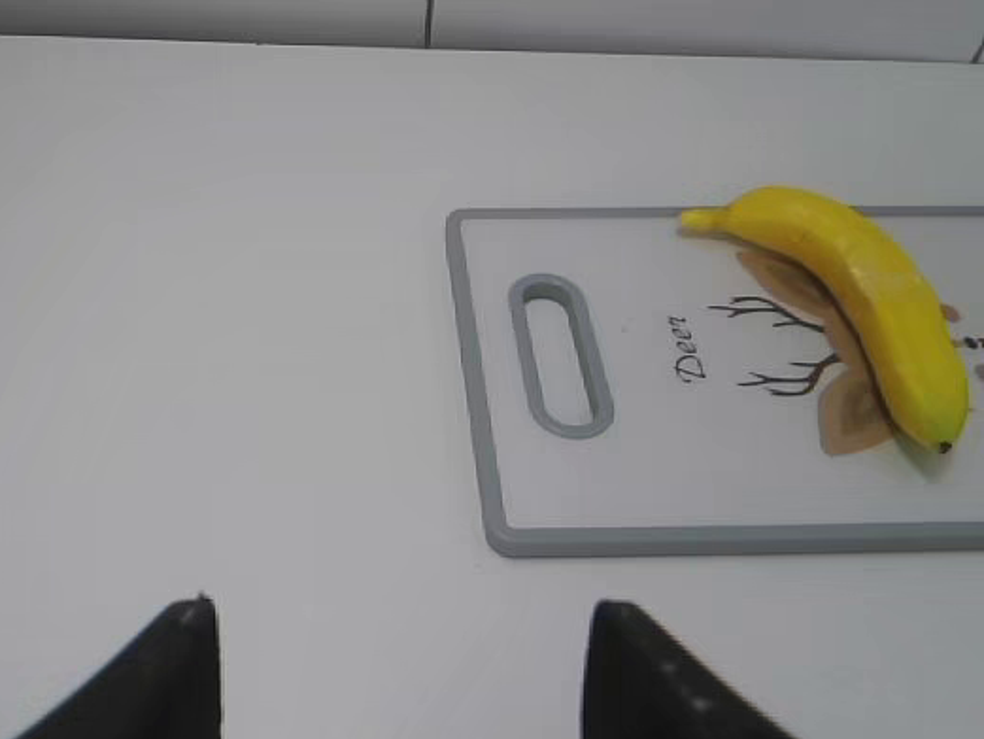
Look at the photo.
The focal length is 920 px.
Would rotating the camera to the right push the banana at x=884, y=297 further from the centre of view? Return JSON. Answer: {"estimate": "no"}
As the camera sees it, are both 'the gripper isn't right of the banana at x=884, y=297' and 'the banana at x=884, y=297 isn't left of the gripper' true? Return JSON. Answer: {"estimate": "yes"}
